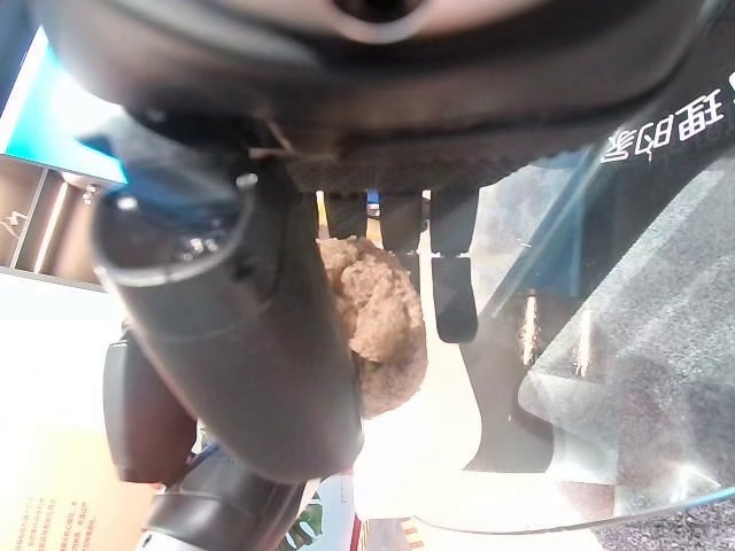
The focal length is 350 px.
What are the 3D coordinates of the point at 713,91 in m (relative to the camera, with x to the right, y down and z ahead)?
(0.225, -0.126, 0.217)

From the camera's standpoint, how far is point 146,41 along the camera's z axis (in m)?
0.040

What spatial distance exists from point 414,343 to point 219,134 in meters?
0.070

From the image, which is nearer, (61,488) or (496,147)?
(496,147)

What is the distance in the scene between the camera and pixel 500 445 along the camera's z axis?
0.352m

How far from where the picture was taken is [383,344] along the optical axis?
95mm

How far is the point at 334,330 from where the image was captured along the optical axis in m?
0.078

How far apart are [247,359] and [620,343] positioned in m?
0.283

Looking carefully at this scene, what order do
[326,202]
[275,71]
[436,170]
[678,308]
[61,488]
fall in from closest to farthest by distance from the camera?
[275,71] < [436,170] < [326,202] < [678,308] < [61,488]

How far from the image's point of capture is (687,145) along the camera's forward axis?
0.753 ft

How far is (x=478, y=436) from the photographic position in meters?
0.378

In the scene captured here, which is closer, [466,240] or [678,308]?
[466,240]

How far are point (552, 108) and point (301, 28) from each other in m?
0.036

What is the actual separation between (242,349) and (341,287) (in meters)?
0.041

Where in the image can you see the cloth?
(374, 320)

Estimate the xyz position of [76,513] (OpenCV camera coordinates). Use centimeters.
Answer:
(-73.8, 58.2, 87.7)

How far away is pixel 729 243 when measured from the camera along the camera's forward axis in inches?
7.72

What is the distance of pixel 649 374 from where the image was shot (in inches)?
8.97
